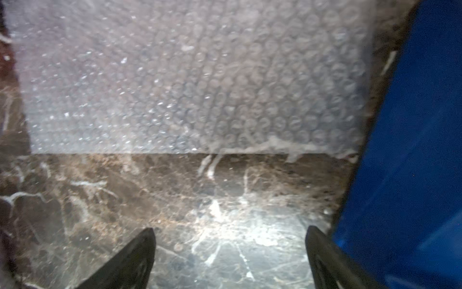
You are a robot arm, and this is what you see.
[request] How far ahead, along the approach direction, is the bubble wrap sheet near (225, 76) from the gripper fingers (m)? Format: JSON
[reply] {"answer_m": 0.06}
